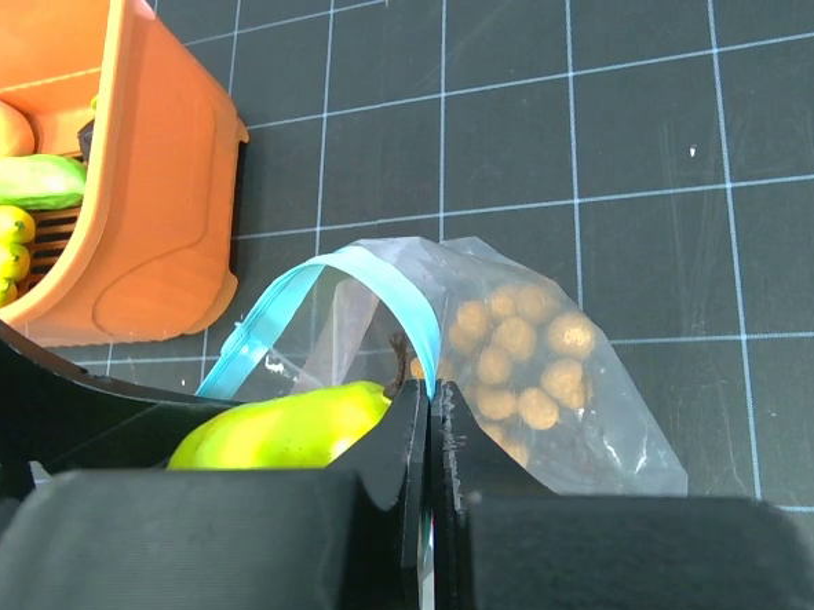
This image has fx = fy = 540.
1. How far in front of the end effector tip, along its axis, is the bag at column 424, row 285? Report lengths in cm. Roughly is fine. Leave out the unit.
2
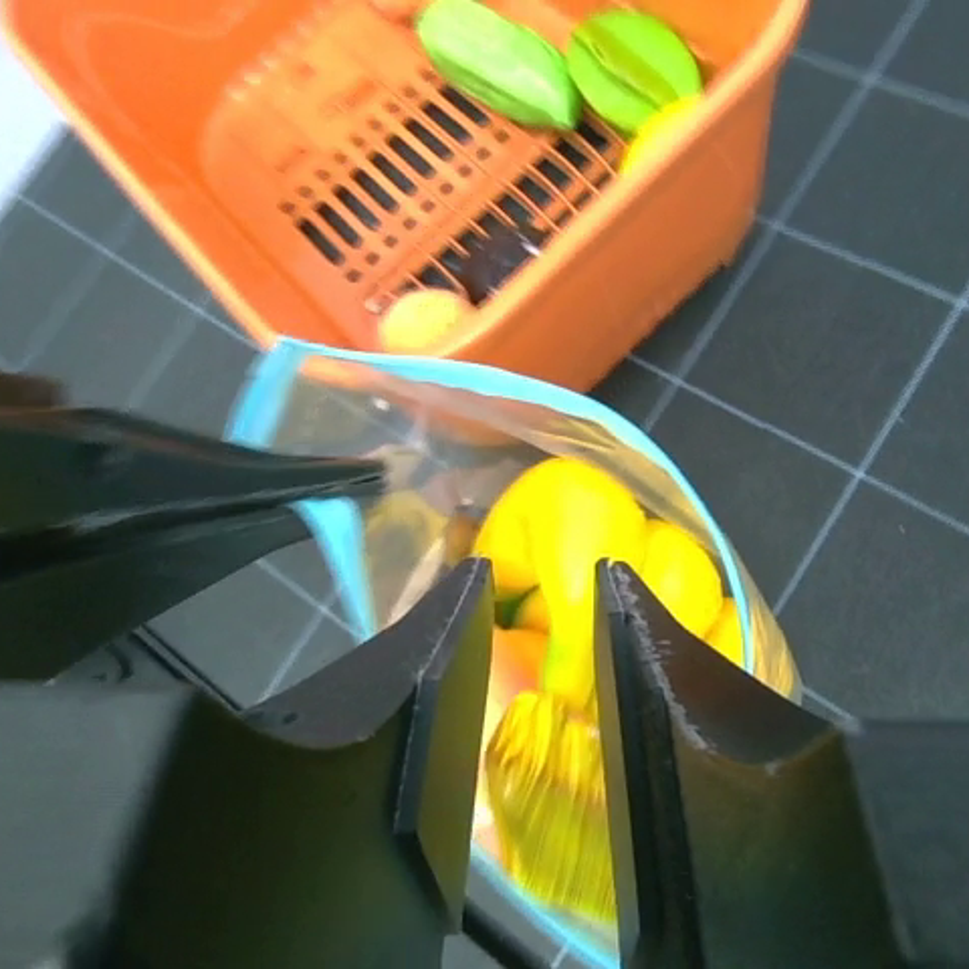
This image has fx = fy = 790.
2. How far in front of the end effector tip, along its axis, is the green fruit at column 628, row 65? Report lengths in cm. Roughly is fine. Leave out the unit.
35
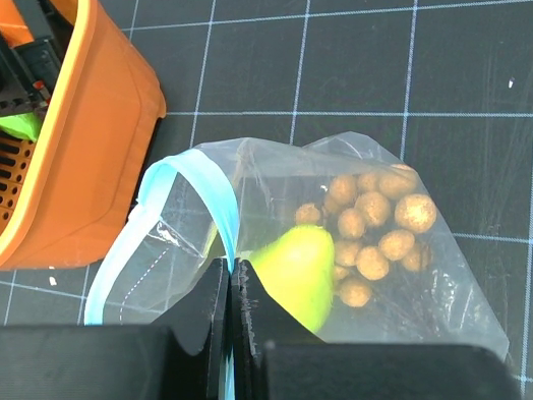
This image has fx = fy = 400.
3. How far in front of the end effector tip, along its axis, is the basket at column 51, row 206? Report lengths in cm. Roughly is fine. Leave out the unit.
12
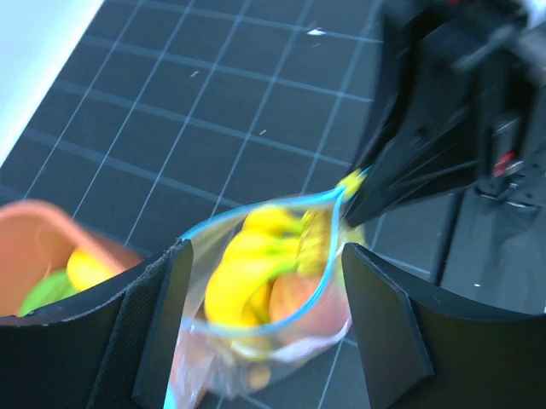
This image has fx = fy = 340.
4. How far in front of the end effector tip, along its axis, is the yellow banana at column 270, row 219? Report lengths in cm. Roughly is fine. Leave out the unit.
6
